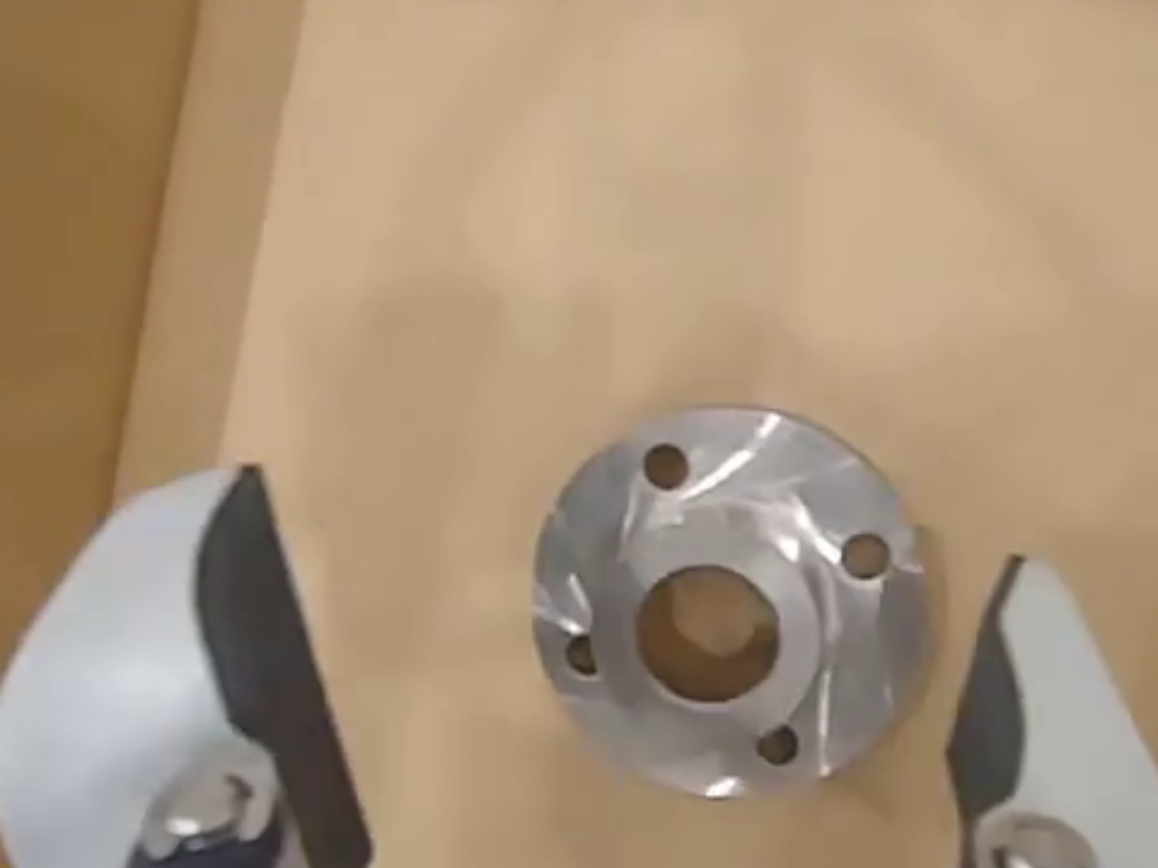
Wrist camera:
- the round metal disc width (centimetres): 5.5
